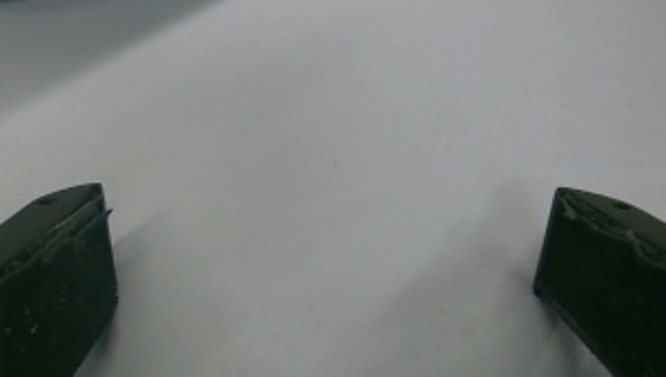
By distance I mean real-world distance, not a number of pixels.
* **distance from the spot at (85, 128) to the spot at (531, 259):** 10.5cm
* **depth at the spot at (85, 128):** 11.0cm
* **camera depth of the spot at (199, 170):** 10.8cm
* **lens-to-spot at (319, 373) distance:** 9.0cm
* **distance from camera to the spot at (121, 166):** 10.7cm
